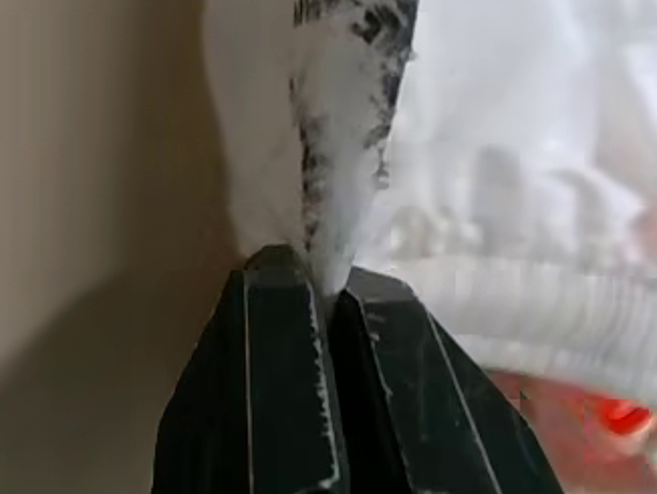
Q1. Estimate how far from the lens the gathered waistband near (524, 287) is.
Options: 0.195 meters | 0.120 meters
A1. 0.120 meters

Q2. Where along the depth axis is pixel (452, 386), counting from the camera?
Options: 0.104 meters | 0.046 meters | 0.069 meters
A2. 0.069 meters

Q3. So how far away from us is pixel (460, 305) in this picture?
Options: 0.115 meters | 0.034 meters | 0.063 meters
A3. 0.115 meters

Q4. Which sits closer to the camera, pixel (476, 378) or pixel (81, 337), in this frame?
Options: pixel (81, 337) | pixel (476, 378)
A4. pixel (476, 378)

